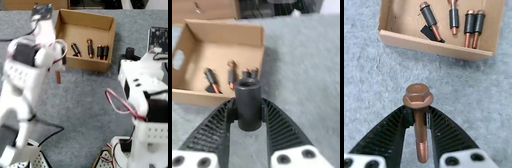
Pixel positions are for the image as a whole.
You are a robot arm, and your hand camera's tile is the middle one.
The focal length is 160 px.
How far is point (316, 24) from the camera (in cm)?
44.6
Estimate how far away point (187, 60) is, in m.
0.383
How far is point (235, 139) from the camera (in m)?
0.303
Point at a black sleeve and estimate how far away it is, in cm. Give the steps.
Position in the image: (248, 100)
Opposite edges: (247, 77), (251, 131)
Apparent size = sqrt((251 - 247)^2 + (131 - 77)^2) = 54 px
Real size ≈ 4.4 cm
Depth = focal length * real size / apparent size = 160 * 4.4 / 54 = 13.0 cm
